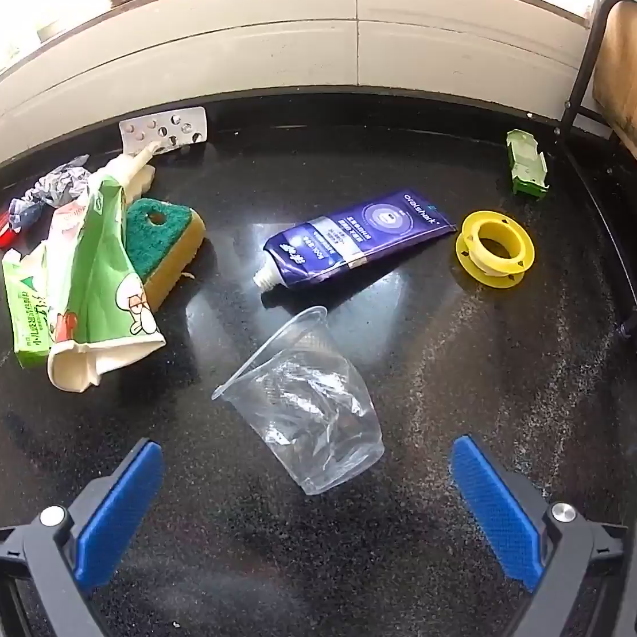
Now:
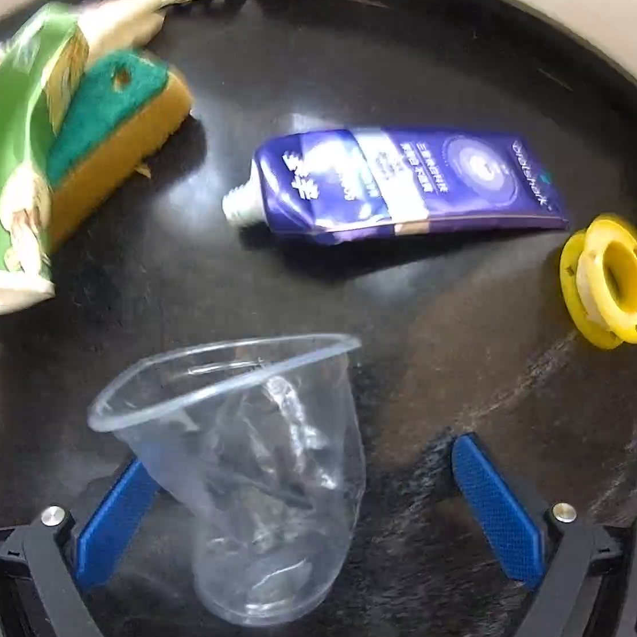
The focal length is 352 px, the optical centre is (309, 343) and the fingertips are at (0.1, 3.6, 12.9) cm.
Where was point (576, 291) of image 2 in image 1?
[472, 262]
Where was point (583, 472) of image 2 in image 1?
[529, 363]
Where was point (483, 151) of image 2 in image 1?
[386, 208]
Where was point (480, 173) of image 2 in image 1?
[387, 221]
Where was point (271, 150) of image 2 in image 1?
[272, 243]
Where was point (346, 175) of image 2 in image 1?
[315, 247]
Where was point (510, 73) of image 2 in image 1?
[395, 142]
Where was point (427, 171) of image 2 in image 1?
[357, 231]
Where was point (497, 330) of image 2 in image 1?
[429, 302]
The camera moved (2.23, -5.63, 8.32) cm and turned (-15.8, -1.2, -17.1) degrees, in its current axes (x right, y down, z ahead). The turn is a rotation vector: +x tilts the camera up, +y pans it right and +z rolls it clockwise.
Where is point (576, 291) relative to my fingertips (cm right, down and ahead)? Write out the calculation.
Same point in image 1: (472, 262)
Lens distortion: too large to triangulate
Depth by eye: about 11.9 cm
Right of the camera: about 11.6 cm
Down from the camera: about -2.3 cm
From the fingertips = (right, down, depth) - fingertips = (11.6, -2.3, 11.9) - (0.1, 3.6, 12.9) = (11.5, -5.9, -1.0) cm
If I closed now, would that point be between the fingertips? no
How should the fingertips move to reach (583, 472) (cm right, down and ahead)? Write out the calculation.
Same point in image 1: (529, 363)
Lens distortion: too large to triangulate
Depth by eye: about 11.5 cm
Right of the camera: about 12.4 cm
Down from the camera: about 5.8 cm
From the fingertips = (right, down, depth) - fingertips = (12.4, 5.8, 11.5) - (0.1, 3.6, 12.9) = (12.3, 2.2, -1.4) cm
If I closed now, would that point be between the fingertips? no
